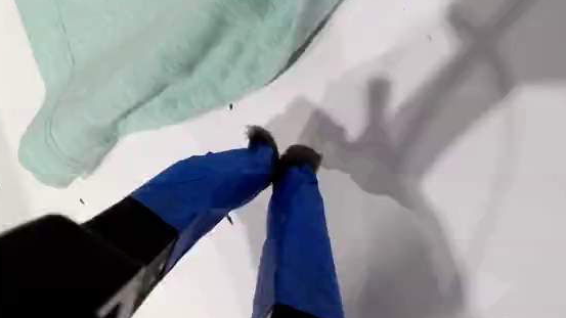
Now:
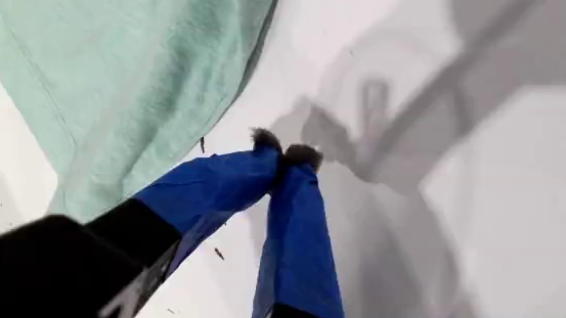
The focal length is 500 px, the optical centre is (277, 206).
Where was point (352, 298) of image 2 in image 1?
[359, 299]
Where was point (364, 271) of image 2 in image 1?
[378, 277]
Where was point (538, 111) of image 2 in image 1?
out of view
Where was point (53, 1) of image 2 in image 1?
out of view
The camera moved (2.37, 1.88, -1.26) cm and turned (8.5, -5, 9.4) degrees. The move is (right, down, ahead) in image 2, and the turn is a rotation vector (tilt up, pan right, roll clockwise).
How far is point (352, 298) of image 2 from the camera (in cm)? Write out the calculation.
Same point in image 1: (359, 299)
Lens distortion: small
With the camera's turn undone = (359, 299) rotated by (-8.5, 5, -9.4) degrees = (430, 361)
Disparity in x = 430 - 352 = 78 px
Pixels from centre = 430 - 277 = 153 px
Depth = (focal length * move right - pixels from centre * move ahead) / disparity = (500 * 2.37 - 153 * (-1.26)) / 78 = (1185 - (-192.78)) / 78 = 1377.78 / 78 = 17.7 cm
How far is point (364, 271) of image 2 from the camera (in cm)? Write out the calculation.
Same point in image 1: (378, 277)
Lens distortion: small
With the camera's turn undone = (378, 277) rotated by (-8.5, 5, -9.4) degrees = (445, 335)
Disparity in x = 445 - 364 = 81 px
Pixels from centre = 445 - 277 = 168 px
Depth = (focal length * move right - pixels from centre * move ahead) / disparity = (500 * 2.37 - 168 * (-1.26)) / 81 = (1185 - (-211.68)) / 81 = 1396.68 / 81 = 17.2 cm
